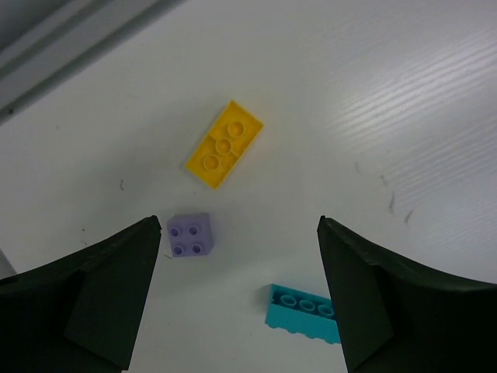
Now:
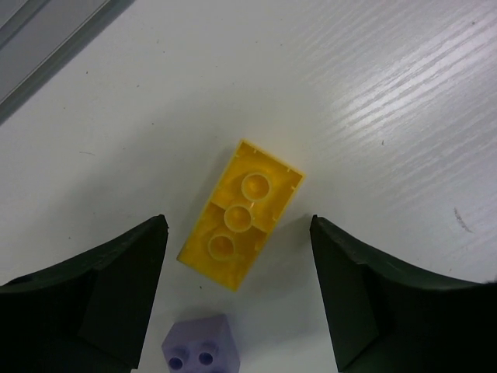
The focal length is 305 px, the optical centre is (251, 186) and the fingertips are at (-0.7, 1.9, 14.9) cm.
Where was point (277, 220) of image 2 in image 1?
[245, 150]
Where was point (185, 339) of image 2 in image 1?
[181, 220]
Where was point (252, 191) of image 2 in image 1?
[233, 132]
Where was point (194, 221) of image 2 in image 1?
[197, 146]
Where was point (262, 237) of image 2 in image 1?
[236, 159]
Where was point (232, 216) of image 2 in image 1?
[220, 145]
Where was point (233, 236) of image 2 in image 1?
[219, 157]
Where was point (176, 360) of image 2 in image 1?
[175, 230]
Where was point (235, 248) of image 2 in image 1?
[220, 164]
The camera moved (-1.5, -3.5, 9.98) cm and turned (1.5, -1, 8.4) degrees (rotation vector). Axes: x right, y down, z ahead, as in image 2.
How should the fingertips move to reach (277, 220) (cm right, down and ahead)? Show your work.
Match in image 1: (245, 150)
Lens distortion: small
Corrected for the turn = (245, 150) rotated by (-1.5, 1, -8.4) degrees = (246, 159)
Disparity in y = 159 − 220 = -61 px
Pixels from centre = 159 − 186 = -27 px
Depth = (focal length × move down − pixels from centre × move ahead) ÷ disparity = (305 × (-3.5) − (-27) × 9.98) ÷ (-61) = (-1067.5 − (-269.46)) ÷ (-61) = -798.04 ÷ (-61) = 13.1 cm
Right of the camera = (x − centre x) × depth ÷ focal length = (277 − 251) × 13.1 ÷ 305 = 1.1 cm
Down from the camera = (y − centre y) × depth ÷ focal length = (220 − 186) × 13.1 ÷ 305 = 1.5 cm
Offset = (right, down, depth) − fingertips = (1.1, 1.5, 13.1) − (-0.7, 1.9, 14.9) = (1.8, -0.4, -1.8) cm
Between the fingers? maybe
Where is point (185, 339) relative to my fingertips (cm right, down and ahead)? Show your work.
Match in image 1: (181, 220)
Lens distortion: small
Corrected for the turn = (181, 220) rotated by (-1.5, 1, -8.4) degrees = (193, 237)
Disparity in y = 237 − 339 = -102 px
Pixels from centre = 237 − 186 = 51 px
Depth = (focal length × move down − pixels from centre × move ahead) ÷ disparity = (305 × (-3.5) − 51 × 9.98) ÷ (-102) = (-1067.5 − 508.98) ÷ (-102) = -1576.48 ÷ (-102) = 15.5 cm
Right of the camera = (x − centre x) × depth ÷ focal length = (185 − 251) × 15.5 ÷ 305 = -3.4 cm
Down from the camera = (y − centre y) × depth ÷ focal length = (339 − 186) × 15.5 ÷ 305 = 7.8 cm
Offset = (right, down, depth) − fingertips = (-3.4, 7.8, 15.5) − (-0.7, 1.9, 14.9) = (-2.7, 5.9, 0.6) cm
Between the fingers? no
